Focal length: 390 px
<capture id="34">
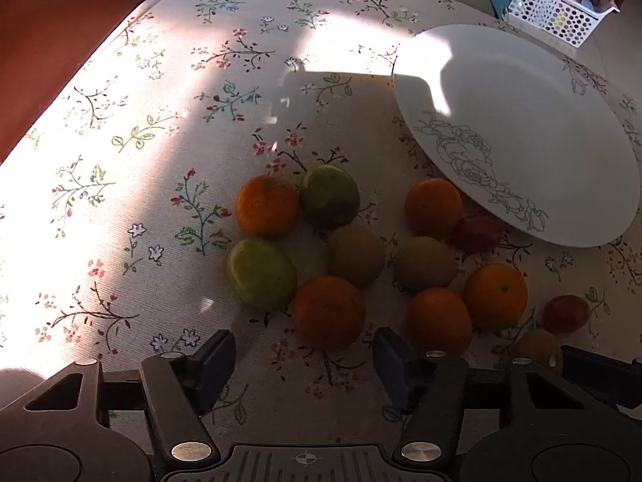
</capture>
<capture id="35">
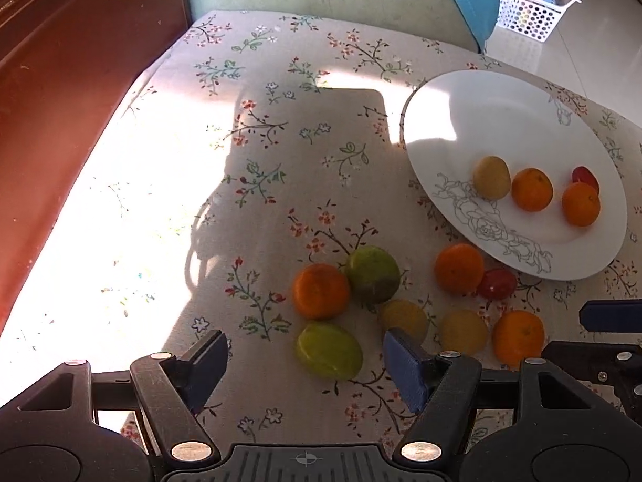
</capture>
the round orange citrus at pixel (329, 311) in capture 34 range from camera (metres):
0.156
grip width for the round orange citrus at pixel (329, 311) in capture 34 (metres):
0.031
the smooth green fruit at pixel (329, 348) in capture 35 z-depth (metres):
0.190
